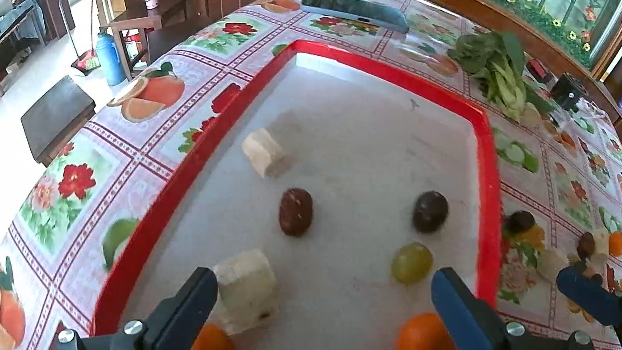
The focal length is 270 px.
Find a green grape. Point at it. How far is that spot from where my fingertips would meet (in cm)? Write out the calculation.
Where the fingertips would meet: at (322, 263), depth ≈ 13.1 cm
Green grape: at (411, 263), depth ≈ 14.6 cm
Forward = object depth - fingertip depth = 14.6 - 13.1 = 1.5 cm
Right of the fingertips ≈ 5.0 cm
Down from the fingertips ≈ 0.5 cm
Distance = √(forward² + right² + down²) = √(1.5² + 5.0² + 0.5²) = 5.2 cm
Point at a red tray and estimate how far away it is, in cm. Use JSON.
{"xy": [491, 170], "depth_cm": 18.9}
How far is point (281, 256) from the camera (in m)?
0.156
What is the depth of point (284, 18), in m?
0.308
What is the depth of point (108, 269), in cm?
13.0
